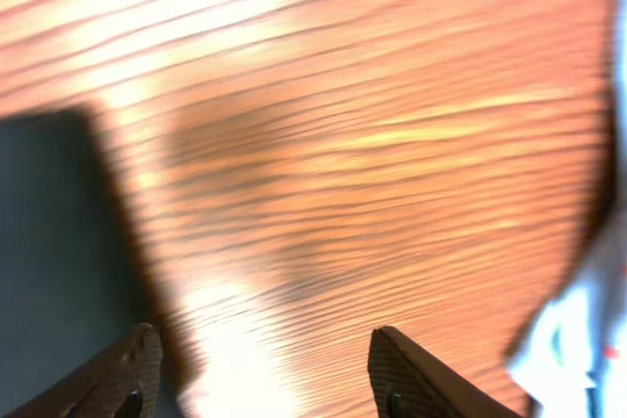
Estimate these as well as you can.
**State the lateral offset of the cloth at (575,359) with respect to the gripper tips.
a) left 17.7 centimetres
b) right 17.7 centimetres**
b

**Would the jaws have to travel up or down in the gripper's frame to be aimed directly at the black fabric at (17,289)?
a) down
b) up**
a

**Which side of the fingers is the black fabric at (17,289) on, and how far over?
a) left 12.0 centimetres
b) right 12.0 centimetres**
a

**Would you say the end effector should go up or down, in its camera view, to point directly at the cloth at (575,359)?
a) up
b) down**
b

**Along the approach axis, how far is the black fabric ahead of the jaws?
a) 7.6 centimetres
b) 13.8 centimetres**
a

